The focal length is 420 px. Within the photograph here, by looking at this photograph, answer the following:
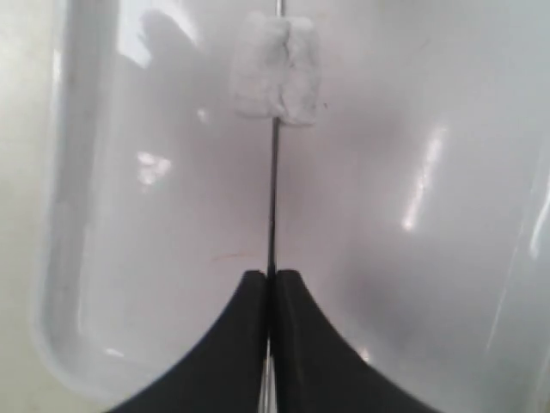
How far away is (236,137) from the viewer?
0.519 feet

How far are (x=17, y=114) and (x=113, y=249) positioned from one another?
0.224ft

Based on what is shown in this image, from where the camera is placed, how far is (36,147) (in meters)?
0.177

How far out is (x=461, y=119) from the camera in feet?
0.470

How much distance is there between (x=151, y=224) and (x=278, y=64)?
3.14 inches

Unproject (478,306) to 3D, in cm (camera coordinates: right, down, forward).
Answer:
(7.2, 4.2, 15.1)

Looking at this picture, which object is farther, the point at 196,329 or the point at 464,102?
the point at 196,329

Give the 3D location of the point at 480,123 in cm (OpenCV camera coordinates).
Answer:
(6.9, -2.2, 14.2)

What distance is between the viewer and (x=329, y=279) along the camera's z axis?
0.160m

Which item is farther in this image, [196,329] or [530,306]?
[196,329]

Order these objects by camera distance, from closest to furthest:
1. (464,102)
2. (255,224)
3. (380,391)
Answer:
(380,391) → (464,102) → (255,224)

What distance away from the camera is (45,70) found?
17.0 centimetres

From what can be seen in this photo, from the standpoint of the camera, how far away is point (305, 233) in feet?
0.522

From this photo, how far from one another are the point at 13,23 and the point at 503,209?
0.197 meters

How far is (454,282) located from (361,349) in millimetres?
42

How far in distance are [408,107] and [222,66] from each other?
0.068 metres

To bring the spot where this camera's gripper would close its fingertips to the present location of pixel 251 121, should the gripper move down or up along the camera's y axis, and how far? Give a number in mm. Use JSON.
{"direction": "up", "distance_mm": 56}

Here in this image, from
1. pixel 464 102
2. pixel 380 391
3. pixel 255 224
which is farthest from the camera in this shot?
pixel 255 224

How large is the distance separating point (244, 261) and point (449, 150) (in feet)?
0.279

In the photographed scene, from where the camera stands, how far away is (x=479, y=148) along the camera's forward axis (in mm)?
143

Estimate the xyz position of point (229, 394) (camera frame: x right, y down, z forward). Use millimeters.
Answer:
(-7, 30, 63)

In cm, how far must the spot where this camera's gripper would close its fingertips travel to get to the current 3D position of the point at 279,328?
3.0

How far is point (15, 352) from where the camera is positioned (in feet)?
0.632

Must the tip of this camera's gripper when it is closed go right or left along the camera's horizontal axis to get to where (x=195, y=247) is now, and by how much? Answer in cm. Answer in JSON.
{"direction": "left", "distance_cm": 3.1}

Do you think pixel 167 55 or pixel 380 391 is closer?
pixel 380 391

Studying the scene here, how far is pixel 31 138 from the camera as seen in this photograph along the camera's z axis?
17.7 centimetres

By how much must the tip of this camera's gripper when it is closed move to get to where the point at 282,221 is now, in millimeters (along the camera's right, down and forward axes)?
(4, -19, 40)
